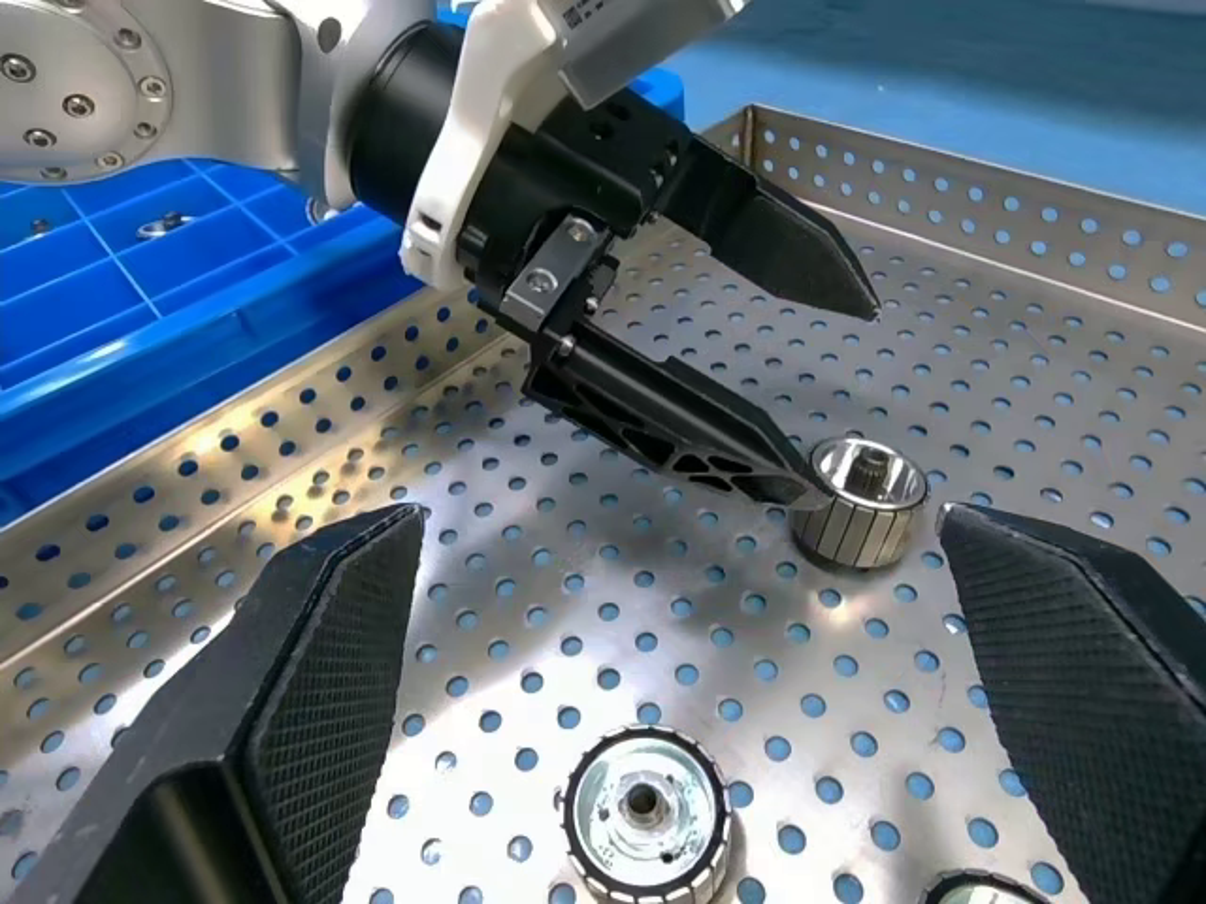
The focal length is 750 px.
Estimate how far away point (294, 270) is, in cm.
26.3
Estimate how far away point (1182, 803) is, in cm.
6.0
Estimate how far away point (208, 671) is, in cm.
6.4
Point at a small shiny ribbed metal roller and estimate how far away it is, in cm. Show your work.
Location: (877, 488)
Endpoints: (841, 564), (877, 445)
Size in the image = √((877 − 841)² + (564 − 445)²) = 124 px
Actual size ≈ 3.5 cm
Depth = focal length × actual size ÷ size in the image = 750 × 3.5 ÷ 124 = 21.2 cm
